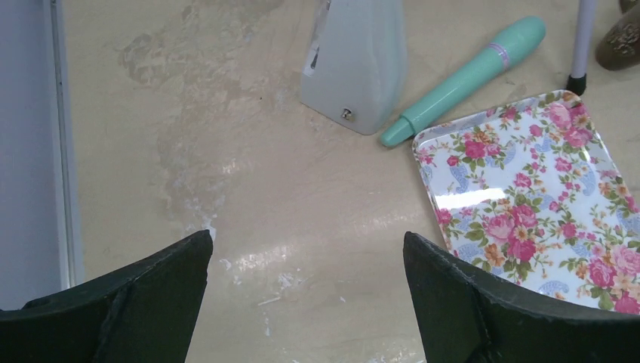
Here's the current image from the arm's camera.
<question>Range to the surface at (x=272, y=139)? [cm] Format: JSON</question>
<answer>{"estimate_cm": 40.0}</answer>
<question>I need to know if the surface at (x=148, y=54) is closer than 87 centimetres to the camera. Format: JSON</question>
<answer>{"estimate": true}</answer>
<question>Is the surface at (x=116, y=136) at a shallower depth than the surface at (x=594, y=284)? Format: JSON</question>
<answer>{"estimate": false}</answer>
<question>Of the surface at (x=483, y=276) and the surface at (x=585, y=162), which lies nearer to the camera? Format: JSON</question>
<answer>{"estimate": "surface at (x=483, y=276)"}</answer>
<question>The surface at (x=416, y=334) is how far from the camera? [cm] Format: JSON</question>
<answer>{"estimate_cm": 34.5}</answer>
